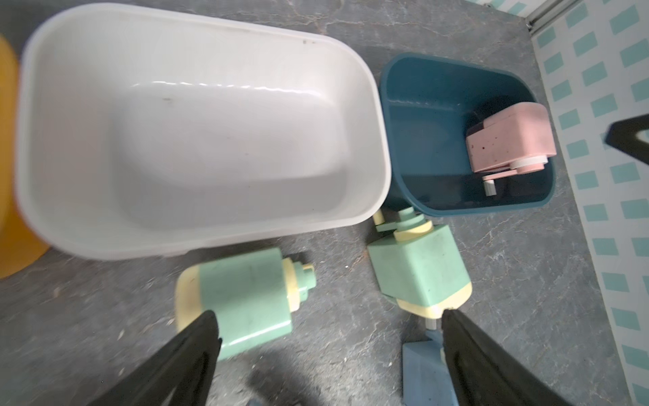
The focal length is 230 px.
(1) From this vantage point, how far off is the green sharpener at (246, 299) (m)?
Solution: 0.138
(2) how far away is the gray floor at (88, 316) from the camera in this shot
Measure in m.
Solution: 0.172
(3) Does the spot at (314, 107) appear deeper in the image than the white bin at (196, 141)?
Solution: Yes.
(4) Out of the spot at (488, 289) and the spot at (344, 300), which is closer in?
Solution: spot at (344, 300)
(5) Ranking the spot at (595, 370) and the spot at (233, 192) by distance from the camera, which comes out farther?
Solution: spot at (595, 370)
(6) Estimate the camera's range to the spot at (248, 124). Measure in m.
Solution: 0.234
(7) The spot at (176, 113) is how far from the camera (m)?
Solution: 0.214
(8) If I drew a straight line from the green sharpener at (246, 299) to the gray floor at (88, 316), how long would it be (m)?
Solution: 0.139
